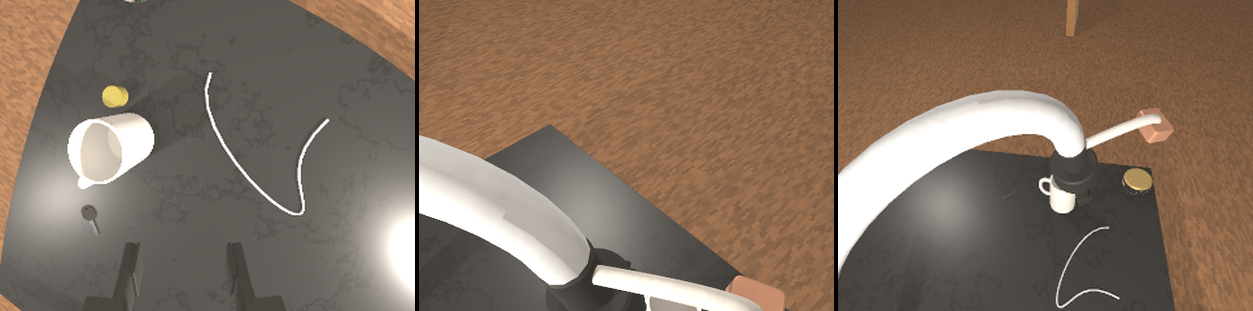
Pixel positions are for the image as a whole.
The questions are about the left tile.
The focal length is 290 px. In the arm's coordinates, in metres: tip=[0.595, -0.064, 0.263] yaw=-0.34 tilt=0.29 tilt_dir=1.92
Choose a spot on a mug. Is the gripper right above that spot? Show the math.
Mug: at (104, 146)
Spot straight below the gripper: (217, 159)
Offset right in the picture: about -0.161 m
Offset up in the picture: about 0.015 m
Picture right, in the arm's axes = (cos(yaw), sin(yaw)) = (cos(-0.34), sin(-0.34)) = (0.943, -0.333)
Picture up, in the arm's axes = (-sin(yaw), cos(yaw)) = (0.333, 0.943)
Move = offset right * picture right + offset up * picture up = -0.161 * (0.943, -0.333) + 0.015 * (0.333, 0.943) = (-0.147, 0.068) m
Goal = tip + move = (0.595, -0.064) + (-0.147, 0.068) = (0.448, 0.004) m
Length of the move = sqrt((-0.147)^2 + 0.068^2) = 0.162 m
Lined up (within 0.02 m)? 0.162 >= 0.02, so no
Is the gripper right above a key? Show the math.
Key: at (90, 216)
Spot straight below the gripper: (217, 159)
Offset right in the picture: about -0.206 m
Offset up in the picture: about -0.109 m
Picture right, in the arm's axes = (cos(yaw), sin(yaw)) = (cos(-0.34), sin(-0.34)) = (0.943, -0.333)
Picture up, in the arm's axes = (-sin(yaw), cos(yaw)) = (0.333, 0.943)
Move = offset right * picture right + offset up * picture up = -0.206 * (0.943, -0.333) + (-0.109) * (0.333, 0.943) = (-0.231, -0.034) m
Goal = tip + move = (0.595, -0.064) + (-0.231, -0.034) = (0.364, -0.098) m
Length of the move = sqrt((-0.231)^2 + (-0.034)^2) = 0.233 m
Lined up (within 0.02 m)? 0.233 >= 0.02, so no
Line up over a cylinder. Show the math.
Cylinder: at (114, 96)
Spot straight below the gripper: (217, 159)
Offset right in the picture: about -0.140 m
Offset up in the picture: about 0.087 m
Picture right, in the arm's axes = (cos(yaw), sin(yaw)) = (cos(-0.34), sin(-0.34)) = (0.943, -0.333)
Picture up, in the arm's axes = (-sin(yaw), cos(yaw)) = (0.333, 0.943)
Move = offset right * picture right + offset up * picture up = -0.140 * (0.943, -0.333) + 0.087 * (0.333, 0.943) = (-0.103, 0.129) m
Goal = tip + move = (0.595, -0.064) + (-0.103, 0.129) = (0.492, 0.065) m
Length of the move = sqrt((-0.103)^2 + 0.129^2) = 0.165 m
Lined up before moving (within 0.02 m)? 0.165 >= 0.02, so no
